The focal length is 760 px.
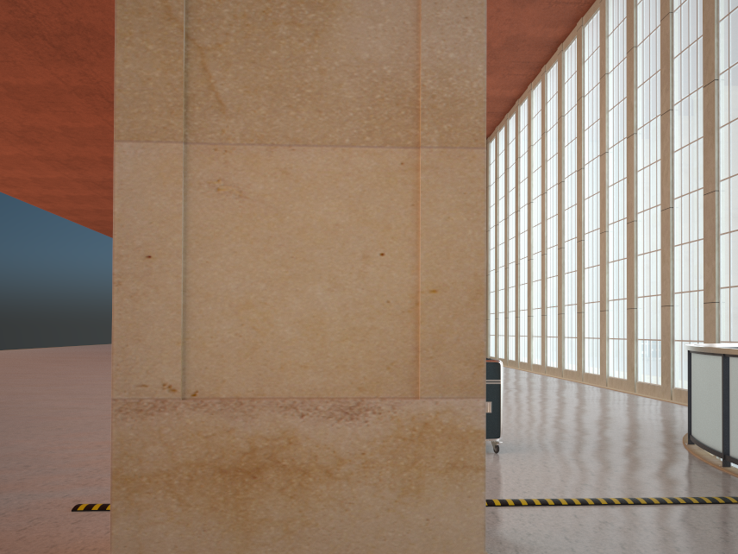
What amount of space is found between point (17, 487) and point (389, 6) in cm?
751

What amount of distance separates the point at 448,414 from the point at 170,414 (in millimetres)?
2251

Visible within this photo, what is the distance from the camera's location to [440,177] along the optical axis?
20.8 feet

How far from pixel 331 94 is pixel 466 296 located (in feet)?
6.56

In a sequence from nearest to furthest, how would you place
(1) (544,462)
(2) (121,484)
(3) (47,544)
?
(2) (121,484)
(3) (47,544)
(1) (544,462)

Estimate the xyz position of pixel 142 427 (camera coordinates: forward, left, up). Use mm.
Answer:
(6101, 1811, -1206)

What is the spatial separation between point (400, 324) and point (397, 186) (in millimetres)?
1133

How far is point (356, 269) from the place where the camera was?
6.29m

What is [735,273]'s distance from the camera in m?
22.7

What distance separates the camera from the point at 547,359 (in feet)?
142

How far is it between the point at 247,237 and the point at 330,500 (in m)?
2.24

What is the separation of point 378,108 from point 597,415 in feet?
44.8

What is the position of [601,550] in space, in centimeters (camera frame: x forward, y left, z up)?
(681, -213, -250)

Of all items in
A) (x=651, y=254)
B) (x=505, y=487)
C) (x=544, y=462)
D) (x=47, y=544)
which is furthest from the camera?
(x=651, y=254)

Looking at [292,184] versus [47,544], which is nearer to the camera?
[292,184]

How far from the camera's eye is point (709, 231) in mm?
24131

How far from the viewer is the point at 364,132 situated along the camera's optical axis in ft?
20.9

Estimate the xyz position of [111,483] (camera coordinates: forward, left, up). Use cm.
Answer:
(606, 205, -165)

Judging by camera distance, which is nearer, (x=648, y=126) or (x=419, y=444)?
(x=419, y=444)

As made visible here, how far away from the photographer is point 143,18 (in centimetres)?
633

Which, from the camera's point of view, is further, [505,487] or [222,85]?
[505,487]

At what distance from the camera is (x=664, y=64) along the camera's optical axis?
27.9 meters

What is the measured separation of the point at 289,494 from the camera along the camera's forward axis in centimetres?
611
